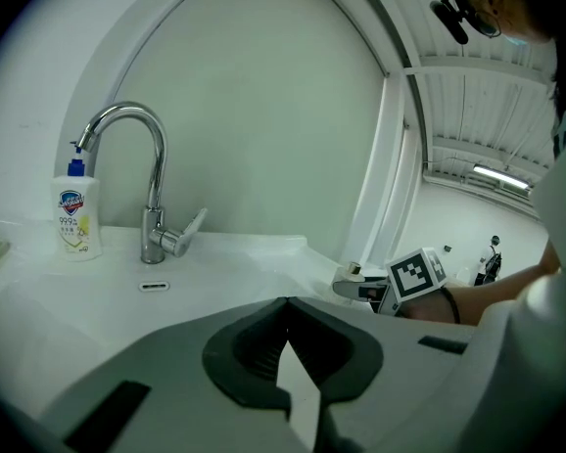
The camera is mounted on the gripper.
Input: For this image, determine the depth of the spot at (171, 314). (in inches)
Output: The depth is 8.8 inches.
Input: Can you tell how far the spot at (335, 242) is from the camera (inches)?
Output: Depth: 44.4 inches.
Input: What's the depth to the spot at (157, 206) (inches)?
Output: 8.7 inches.
Input: farther from camera: the spot at (268, 113) or the spot at (375, 234)?
Output: It would be the spot at (375, 234).
Input: ok so the spot at (279, 184) and the spot at (263, 109), which one is further away from the camera in this shot
Output: It would be the spot at (279, 184).
